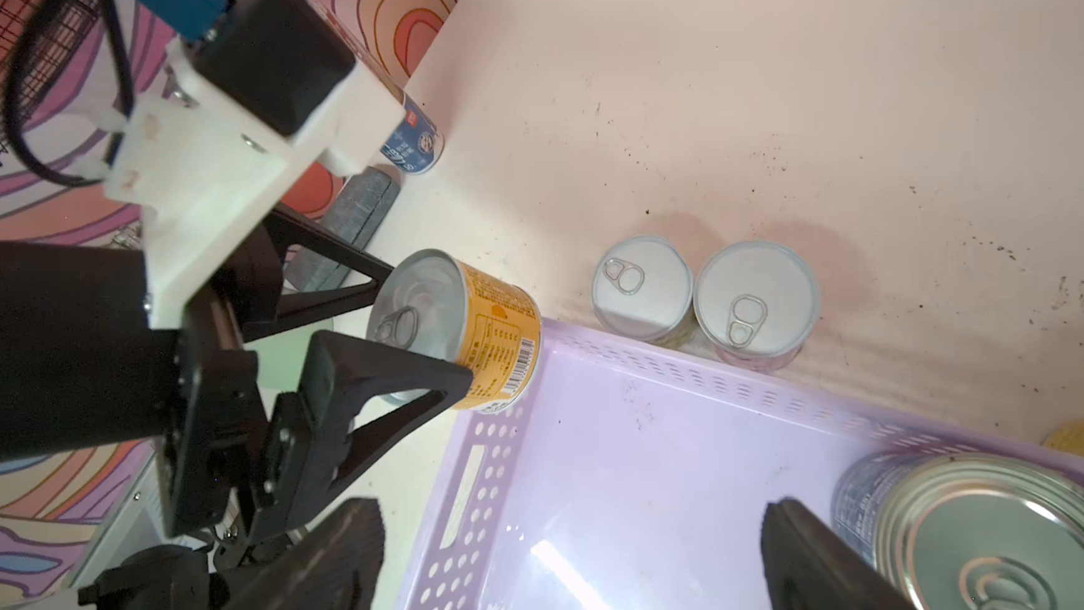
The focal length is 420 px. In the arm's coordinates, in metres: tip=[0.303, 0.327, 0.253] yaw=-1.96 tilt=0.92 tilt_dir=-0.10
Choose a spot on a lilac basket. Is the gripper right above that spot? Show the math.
Lilac basket: pixel (596, 555)
Where the gripper would land: (695, 493)
Gap right in the picture: about -0.075 m
Gap up in the picture: about -0.041 m
Picture right, in the arm's axes = (cos(yaw), sin(yaw)) = (cos(-1.96), sin(-1.96)) = (-0.379, -0.925)
Picture up, in the arm's axes = (-sin(yaw), cos(yaw)) = (0.925, -0.379)
Move = gap right * picture right + gap up * picture up = -0.075 * (-0.379, -0.925) + (-0.041) * (0.925, -0.379) = (-0.010, 0.085) m
New position = tip + move = (0.303, 0.327) + (-0.010, 0.085) = (0.293, 0.412) m
Length of the move = sqrt((-0.010)^2 + 0.085^2) = 0.086 m
Lined up (within 0.02 m)? 0.086 >= 0.02, so no
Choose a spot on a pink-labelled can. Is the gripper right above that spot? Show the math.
Pink-labelled can: pixel (755, 287)
Where the gripper would land: (695, 493)
Gap right in the picture: about 0.057 m
Gap up in the picture: about 0.117 m
Picture right, in the arm's axes = (cos(yaw), sin(yaw)) = (cos(-1.96), sin(-1.96)) = (-0.379, -0.925)
Picture up, in the arm's axes = (-sin(yaw), cos(yaw)) = (0.925, -0.379)
Move = gap right * picture right + gap up * picture up = 0.057 * (-0.379, -0.925) + 0.117 * (0.925, -0.379) = (0.087, -0.097) m
New position = tip + move = (0.303, 0.327) + (0.087, -0.097) = (0.390, 0.230) m
Length of the move = sqrt(0.087^2 + (-0.097)^2) = 0.130 m
Lined up (within 0.02 m)? 0.130 >= 0.02, so no
